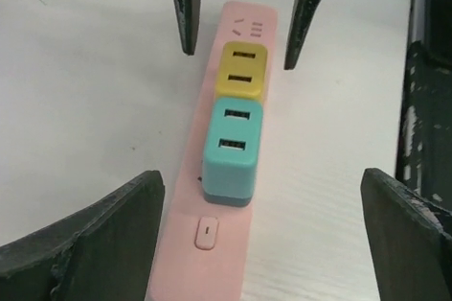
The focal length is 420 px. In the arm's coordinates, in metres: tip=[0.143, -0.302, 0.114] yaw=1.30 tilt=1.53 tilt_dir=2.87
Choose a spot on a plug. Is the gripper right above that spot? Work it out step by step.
Plug: at (235, 129)
Going straight down, the gripper lands at: (248, 273)
Error right in the image ≈ -0.011 m
Error up in the image ≈ 0.044 m
Image right, in the arm's axes = (cos(yaw), sin(yaw)) = (cos(1.30), sin(1.30)) = (0.267, 0.964)
Image up, in the arm's axes = (-sin(yaw), cos(yaw)) = (-0.964, 0.267)
Move = error right · image right + error up · image up = -0.011 · (0.267, 0.964) + 0.044 · (-0.964, 0.267) = (-0.045, 0.001) m
Target = tip + move = (0.143, -0.302) + (-0.045, 0.001) = (0.098, -0.301) m
Length of the move = √((-0.045)² + 0.001²) = 0.045 m
Lined up (within 0.02 m)? 0.045 ≥ 0.02, so no
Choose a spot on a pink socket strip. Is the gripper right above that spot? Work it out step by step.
Pink socket strip: at (197, 272)
Going straight down, the gripper lands at: (248, 273)
Error right in the image ≈ -0.026 m
Error up in the image ≈ -0.009 m
Image right, in the arm's axes = (cos(yaw), sin(yaw)) = (cos(1.30), sin(1.30)) = (0.267, 0.964)
Image up, in the arm's axes = (-sin(yaw), cos(yaw)) = (-0.964, 0.267)
Move = error right · image right + error up · image up = -0.026 · (0.267, 0.964) + (-0.009) · (-0.964, 0.267) = (0.002, -0.027) m
Target = tip + move = (0.143, -0.302) + (0.002, -0.027) = (0.145, -0.329) m
Length of the move = √(0.002² + (-0.027)²) = 0.027 m
Lined up (within 0.02 m)? 0.027 ≥ 0.02, so no
